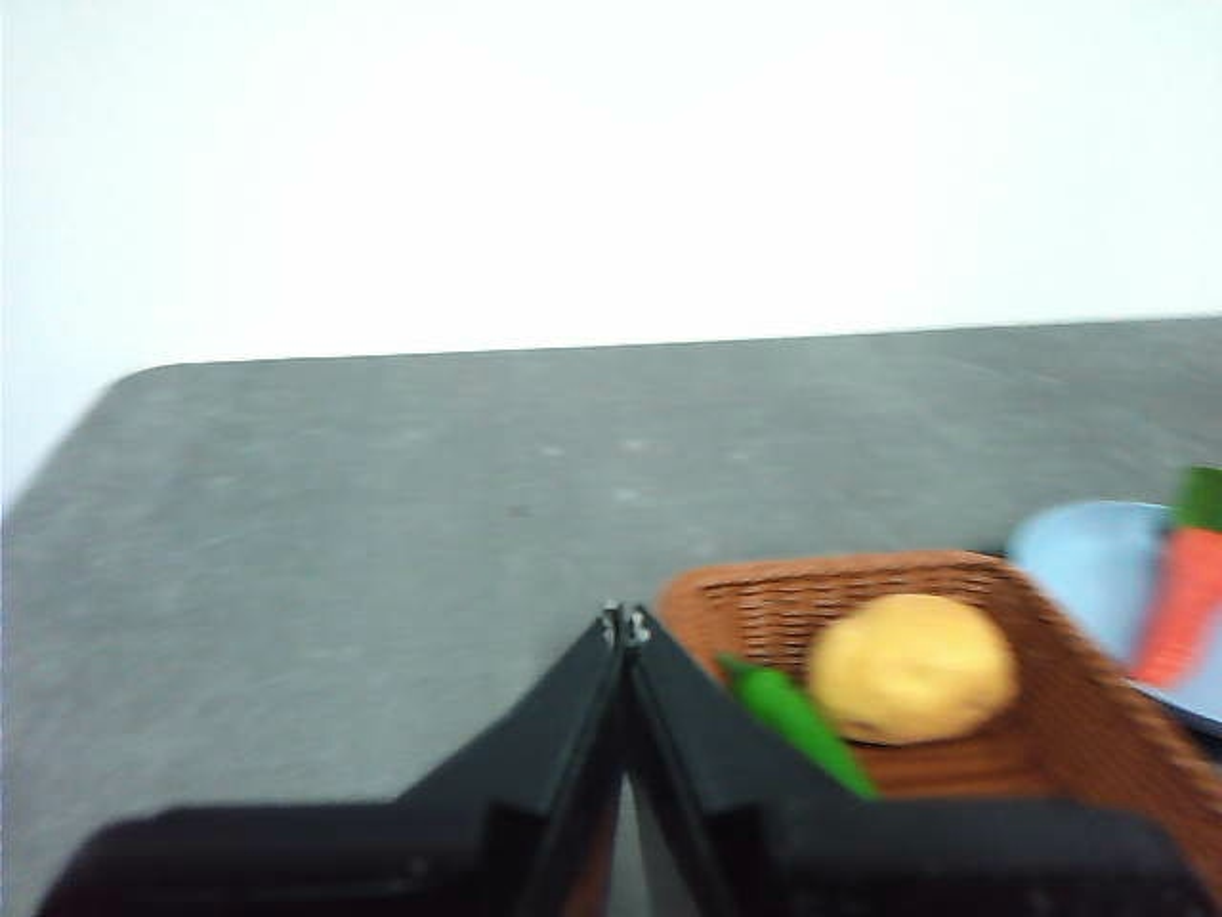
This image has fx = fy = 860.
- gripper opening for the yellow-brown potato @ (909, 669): 65 millimeters
